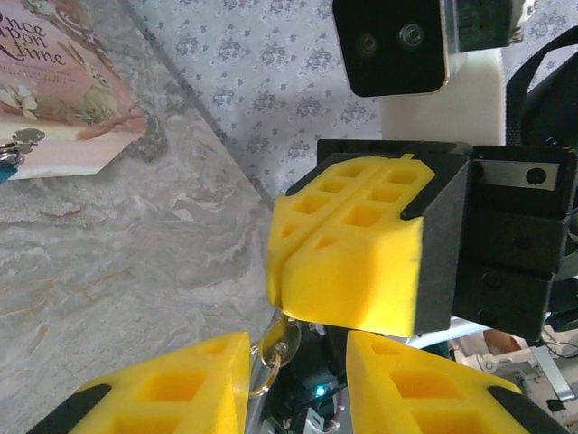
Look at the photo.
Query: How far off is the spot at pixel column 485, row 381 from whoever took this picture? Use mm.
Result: 65 millimeters, roughly.
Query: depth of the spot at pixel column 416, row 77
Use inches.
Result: Roughly 5.1 inches from the viewpoint.
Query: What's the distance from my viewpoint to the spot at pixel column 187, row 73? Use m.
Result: 0.708 meters, roughly.
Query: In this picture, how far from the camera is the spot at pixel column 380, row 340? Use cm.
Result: Maybe 8.2 centimeters.
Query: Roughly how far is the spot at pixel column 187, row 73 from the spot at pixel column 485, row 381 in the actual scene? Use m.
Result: Looks like 0.760 meters.
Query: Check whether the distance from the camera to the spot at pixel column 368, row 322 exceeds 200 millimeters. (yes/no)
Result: no
